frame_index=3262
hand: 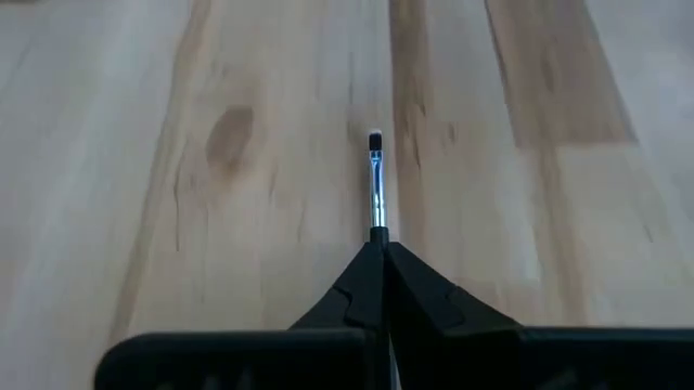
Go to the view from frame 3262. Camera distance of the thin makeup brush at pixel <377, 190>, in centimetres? The range from the camera to the thin makeup brush at pixel <377, 190> is 12.1 cm.
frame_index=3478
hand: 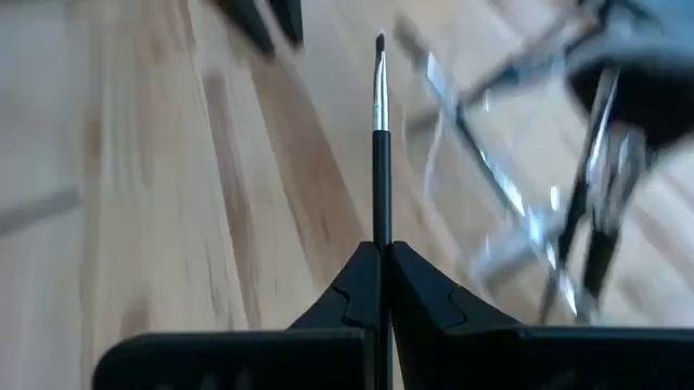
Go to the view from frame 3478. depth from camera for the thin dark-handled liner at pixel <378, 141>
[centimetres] From the lens, the thin dark-handled liner at pixel <378, 141> is about 11.6 cm away.
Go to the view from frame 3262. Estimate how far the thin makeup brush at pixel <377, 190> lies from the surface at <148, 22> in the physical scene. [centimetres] A straight line from the surface at <148, 22> to the thin makeup brush at pixel <377, 190> would be 13.5 cm long.
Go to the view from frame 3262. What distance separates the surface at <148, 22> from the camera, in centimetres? The estimated depth of the surface at <148, 22> from the camera is 16.1 cm.
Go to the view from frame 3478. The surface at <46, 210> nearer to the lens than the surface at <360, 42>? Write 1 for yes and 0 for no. 1
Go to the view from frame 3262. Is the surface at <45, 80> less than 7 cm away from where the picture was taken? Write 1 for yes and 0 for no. 0
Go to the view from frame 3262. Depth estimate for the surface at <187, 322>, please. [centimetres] The range from the camera to the surface at <187, 322> is 10.8 cm.
